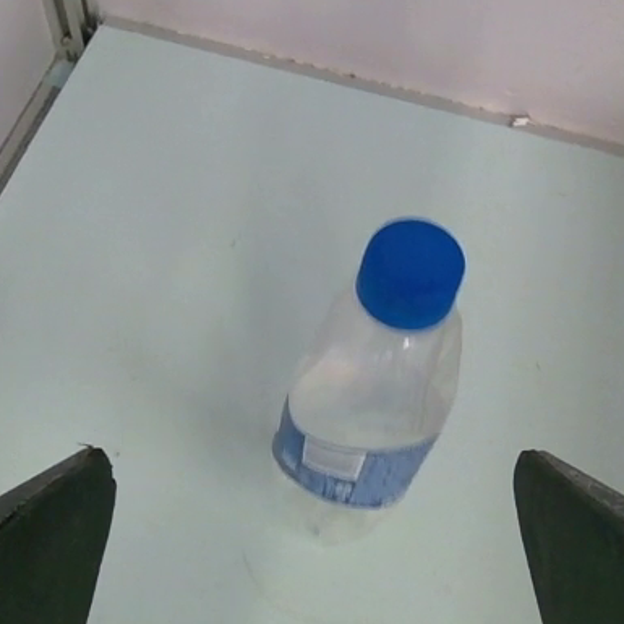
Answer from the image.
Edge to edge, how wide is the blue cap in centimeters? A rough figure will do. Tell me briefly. Roughly 3cm.
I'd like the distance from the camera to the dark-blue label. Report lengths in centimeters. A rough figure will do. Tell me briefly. Maybe 30cm.
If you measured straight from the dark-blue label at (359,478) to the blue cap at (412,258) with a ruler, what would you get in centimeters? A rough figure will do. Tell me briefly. ~13cm
